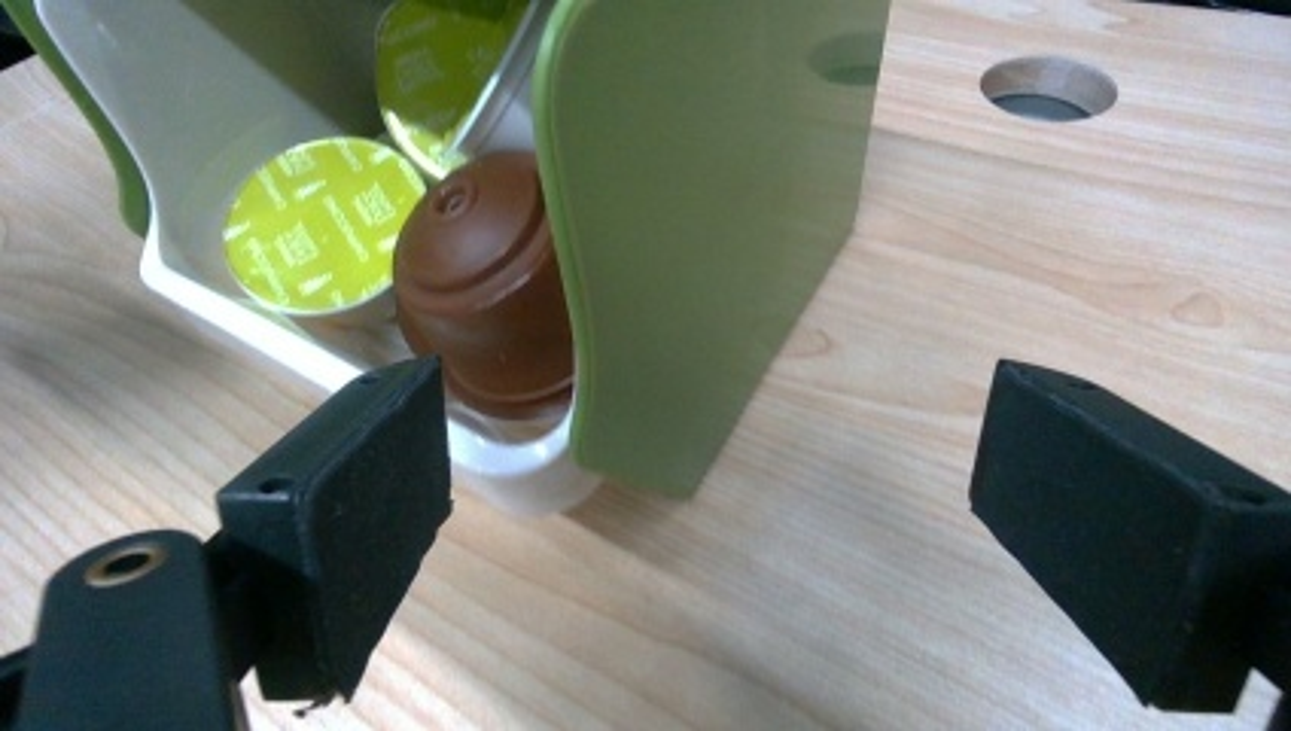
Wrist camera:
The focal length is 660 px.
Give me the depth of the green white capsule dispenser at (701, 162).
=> 11.0 cm.
